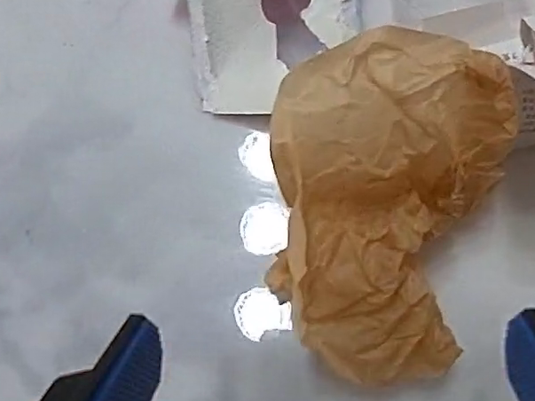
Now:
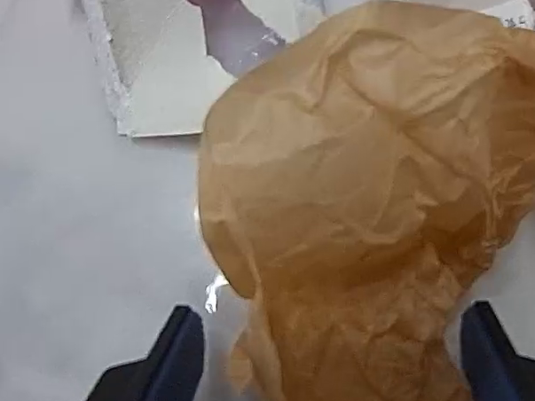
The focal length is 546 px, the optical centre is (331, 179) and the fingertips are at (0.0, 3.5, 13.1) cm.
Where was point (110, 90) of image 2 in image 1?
[201, 77]
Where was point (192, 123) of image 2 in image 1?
[260, 106]
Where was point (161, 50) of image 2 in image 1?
[243, 52]
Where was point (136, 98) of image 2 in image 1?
[220, 84]
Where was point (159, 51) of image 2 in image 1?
[241, 52]
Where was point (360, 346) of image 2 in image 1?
[360, 245]
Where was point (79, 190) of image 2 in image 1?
[168, 146]
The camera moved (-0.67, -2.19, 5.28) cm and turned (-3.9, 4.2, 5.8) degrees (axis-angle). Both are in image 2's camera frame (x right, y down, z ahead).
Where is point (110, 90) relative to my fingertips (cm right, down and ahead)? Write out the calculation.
Match in image 1: (201, 77)
Lens distortion: large, but it mostly cancels out here
With the camera's turn undone = (201, 77) rotated by (3.9, -4.2, -5.8) degrees = (144, 52)
Disparity in y = 52 - 90 = -38 px
Pixels from centre = 52 - 179 = -127 px
Depth = (focal length * move down - pixels from centre * move ahead) / disparity = (546 * (-2.19) - (-127) * 5.28) / (-38) = (-1195.74 - (-670.56)) / (-38) = -525.18 / (-38) = 13.8 cm
Right of the camera: about -6.0 cm
Down from the camera: about -2.4 cm
From the fingertips = (right, down, depth) - fingertips = (-6.0, -2.4, 13.8) - (0.0, 3.5, 13.1) = (-6.0, -5.9, 0.7) cm
Between the fingers? no
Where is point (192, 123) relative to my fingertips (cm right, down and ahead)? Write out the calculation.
Match in image 1: (260, 106)
Lens distortion: small
With the camera's turn undone = (260, 106) rotated by (3.9, -4.2, -5.8) degrees = (209, 76)
Disparity in y = 76 - 123 = -47 px
Pixels from centre = 76 - 179 = -103 px
Depth = (focal length * move down - pixels from centre * move ahead) / disparity = (546 * (-2.19) - (-103) * 5.28) / (-47) = (-1195.74 - (-543.84)) / (-47) = -651.9 / (-47) = 13.9 cm
Right of the camera = (x - centre x) * depth / focal length = (192 - 331) * 13.9 / 546 = -3.5 cm
Down from the camera = (y - centre y) * depth / focal length = (123 - 179) * 13.9 / 546 = -1.4 cm
From the fingertips = (right, down, depth) - fingertips = (-3.5, -1.4, 13.9) - (0.0, 3.5, 13.1) = (-3.5, -4.9, 0.8) cm
Between the fingers? no
